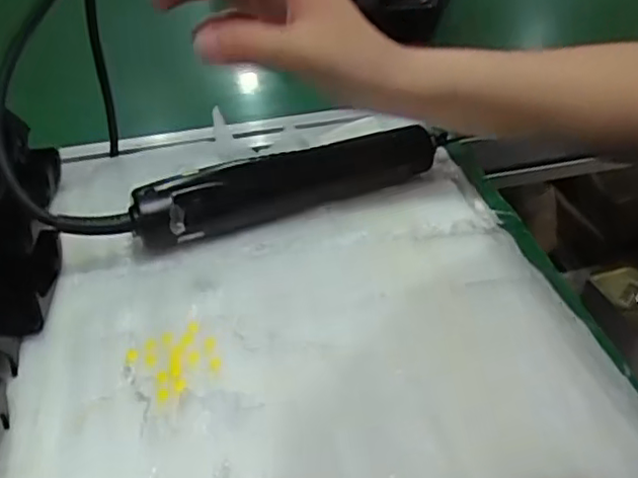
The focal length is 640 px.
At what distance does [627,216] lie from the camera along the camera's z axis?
1264mm

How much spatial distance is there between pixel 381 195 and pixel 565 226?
2.879ft

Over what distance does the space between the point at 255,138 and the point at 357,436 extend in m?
0.272

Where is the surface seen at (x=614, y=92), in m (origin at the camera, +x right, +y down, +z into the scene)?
(0.194, -0.096, 0.419)

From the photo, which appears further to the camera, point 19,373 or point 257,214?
point 257,214

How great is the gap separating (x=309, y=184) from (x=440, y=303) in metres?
0.113

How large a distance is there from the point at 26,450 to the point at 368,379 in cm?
15.6

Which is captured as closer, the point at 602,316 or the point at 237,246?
the point at 237,246

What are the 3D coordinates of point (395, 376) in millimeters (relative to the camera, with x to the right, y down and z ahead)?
(37, 66, 305)

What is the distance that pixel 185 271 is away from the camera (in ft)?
1.198

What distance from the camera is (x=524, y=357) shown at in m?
0.313

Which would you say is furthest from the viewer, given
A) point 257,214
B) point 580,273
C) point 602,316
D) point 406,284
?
point 580,273

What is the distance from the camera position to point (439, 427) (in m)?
0.285

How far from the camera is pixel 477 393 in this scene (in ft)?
0.978

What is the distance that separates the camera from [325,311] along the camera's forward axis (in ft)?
1.114

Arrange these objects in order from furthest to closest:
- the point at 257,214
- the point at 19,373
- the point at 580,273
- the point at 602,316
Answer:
1. the point at 580,273
2. the point at 602,316
3. the point at 257,214
4. the point at 19,373

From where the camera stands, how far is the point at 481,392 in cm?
29.8

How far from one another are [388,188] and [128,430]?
0.729 ft

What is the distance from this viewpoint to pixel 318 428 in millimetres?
286

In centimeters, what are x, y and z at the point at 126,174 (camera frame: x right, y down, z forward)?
(-13.3, -4.4, 44.1)

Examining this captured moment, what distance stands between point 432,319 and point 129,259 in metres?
0.179

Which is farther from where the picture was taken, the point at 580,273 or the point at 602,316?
the point at 580,273

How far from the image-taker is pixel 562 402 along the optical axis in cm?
29.3
